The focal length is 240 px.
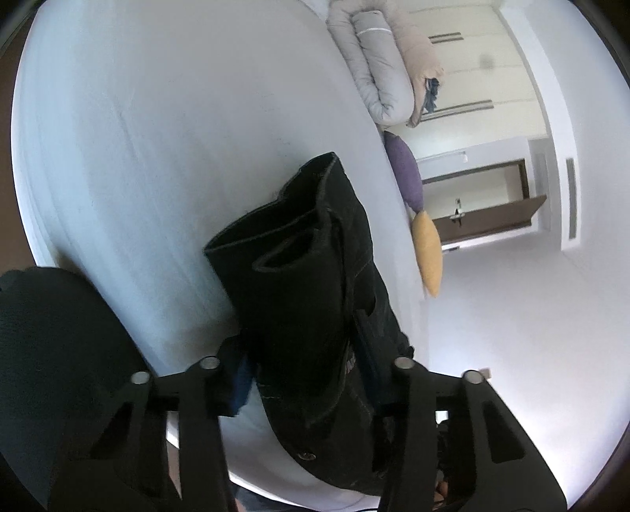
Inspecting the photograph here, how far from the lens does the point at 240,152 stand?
13.6cm

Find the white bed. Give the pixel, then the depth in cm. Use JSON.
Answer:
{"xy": [158, 138], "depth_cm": 8.6}

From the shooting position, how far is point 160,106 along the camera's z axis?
0.085m

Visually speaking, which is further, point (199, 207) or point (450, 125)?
point (450, 125)

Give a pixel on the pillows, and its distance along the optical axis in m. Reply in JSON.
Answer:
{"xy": [417, 205], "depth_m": 1.177}

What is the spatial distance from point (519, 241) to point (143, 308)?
4.174 metres

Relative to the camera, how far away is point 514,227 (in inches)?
101.60

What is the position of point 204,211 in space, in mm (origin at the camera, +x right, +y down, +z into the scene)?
(-52, -23, 108)

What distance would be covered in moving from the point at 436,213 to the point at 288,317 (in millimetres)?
3672

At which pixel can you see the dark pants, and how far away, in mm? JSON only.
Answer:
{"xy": [311, 276], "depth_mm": 90}

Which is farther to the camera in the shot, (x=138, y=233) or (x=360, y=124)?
(x=360, y=124)

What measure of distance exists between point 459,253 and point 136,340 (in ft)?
12.696

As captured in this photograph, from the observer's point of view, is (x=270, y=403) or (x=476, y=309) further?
(x=476, y=309)

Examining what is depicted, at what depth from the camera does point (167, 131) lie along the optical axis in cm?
9.1

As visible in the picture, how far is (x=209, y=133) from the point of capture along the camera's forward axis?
0.375 feet

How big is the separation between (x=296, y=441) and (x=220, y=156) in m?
0.177

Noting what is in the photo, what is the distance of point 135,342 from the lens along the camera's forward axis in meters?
0.075

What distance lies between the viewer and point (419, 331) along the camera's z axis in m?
0.733

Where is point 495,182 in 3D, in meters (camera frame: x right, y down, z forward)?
(2.715, -1.141, 2.715)

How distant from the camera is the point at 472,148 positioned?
85.05 inches
